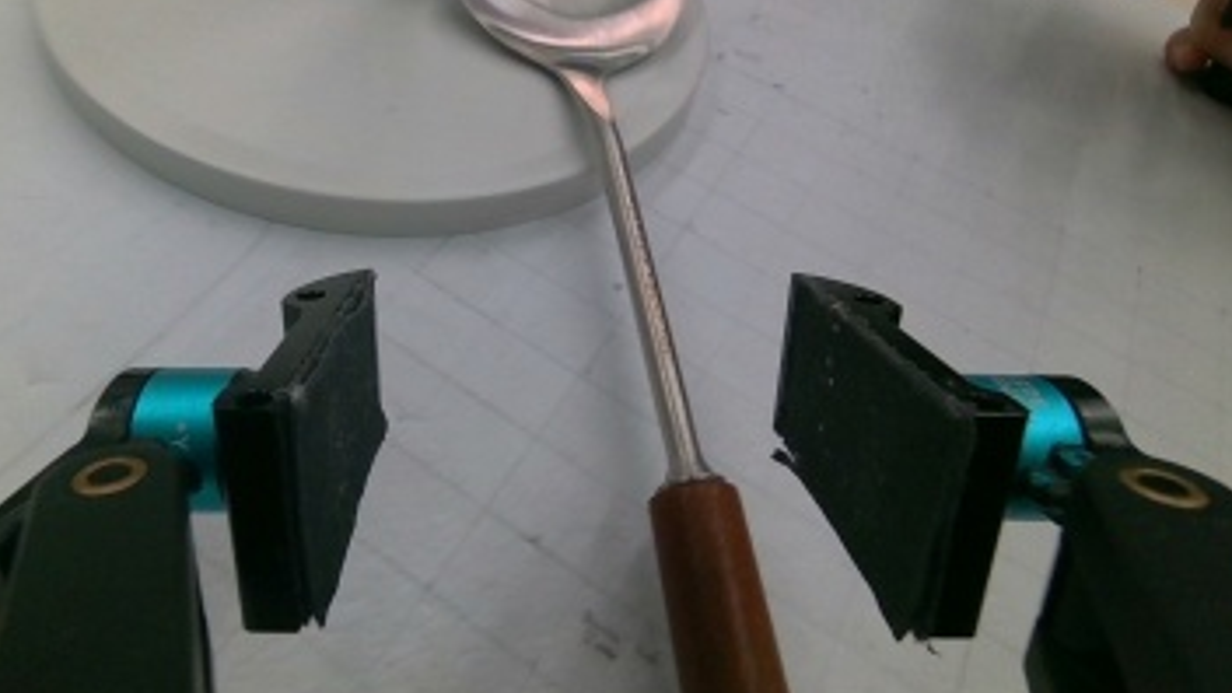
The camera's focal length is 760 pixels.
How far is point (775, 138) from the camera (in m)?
0.240
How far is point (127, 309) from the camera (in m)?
0.171
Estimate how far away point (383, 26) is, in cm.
22.6
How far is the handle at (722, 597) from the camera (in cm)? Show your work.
Actual size ≈ 1.7 cm
Endpoints: (666, 607), (762, 591)
Size in pixels = √((762 - 666)² + (607 - 591)²) = 97 px
Depth = focal length · actual size / size in pixels = 760 · 1.7 / 97 = 13.3 cm
